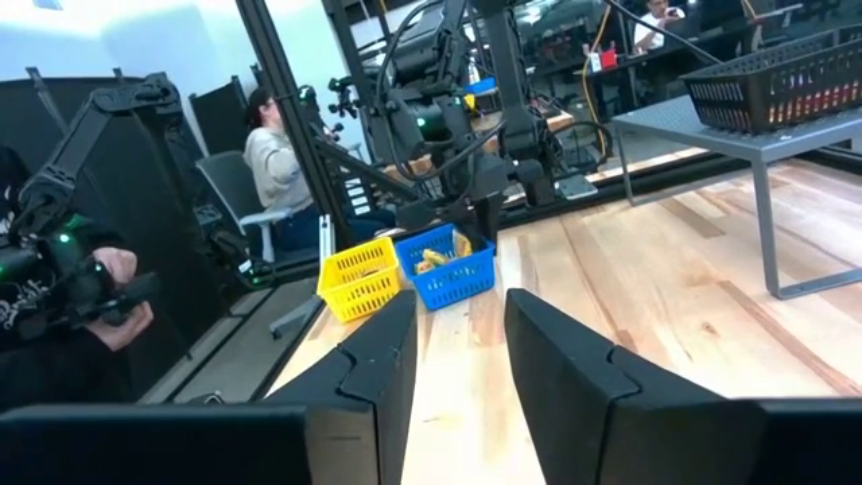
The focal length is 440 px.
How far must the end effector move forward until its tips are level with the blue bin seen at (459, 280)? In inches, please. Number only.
15.4
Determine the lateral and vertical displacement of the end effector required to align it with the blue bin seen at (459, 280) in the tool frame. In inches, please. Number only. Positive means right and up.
[1.0, -7.1]
